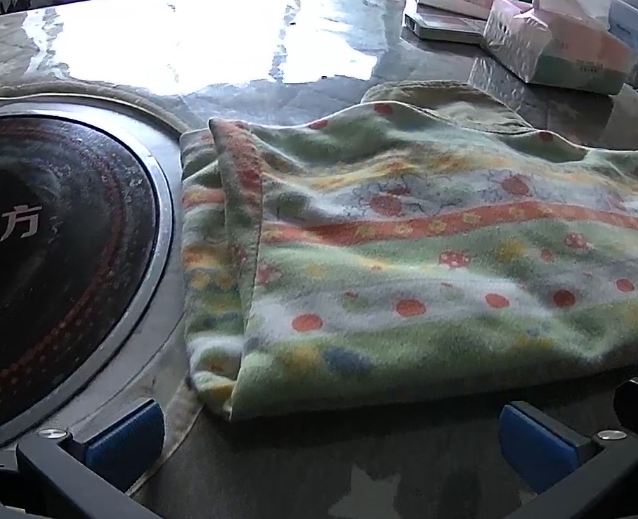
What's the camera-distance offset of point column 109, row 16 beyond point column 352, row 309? 24.3 cm
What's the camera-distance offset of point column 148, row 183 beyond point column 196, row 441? 9.3 cm
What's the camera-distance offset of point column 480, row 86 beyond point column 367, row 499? 24.0 cm
